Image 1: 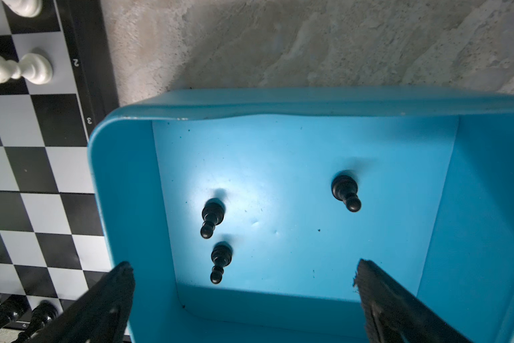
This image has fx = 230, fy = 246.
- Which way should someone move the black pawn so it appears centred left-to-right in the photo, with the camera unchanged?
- left
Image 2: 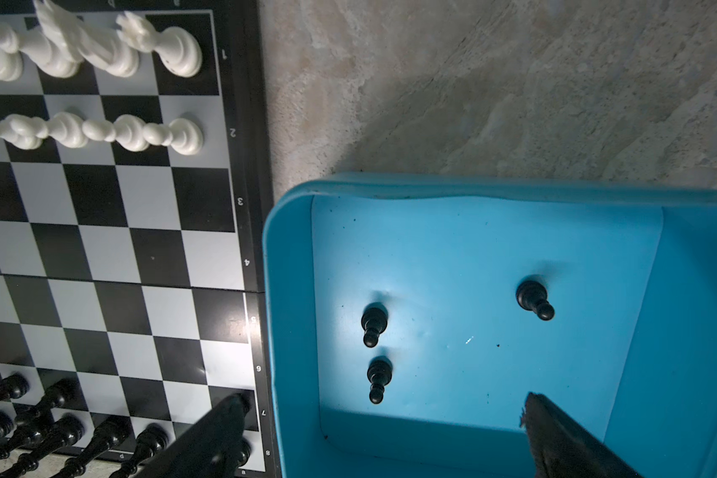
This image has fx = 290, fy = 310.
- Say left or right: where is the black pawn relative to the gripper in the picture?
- right
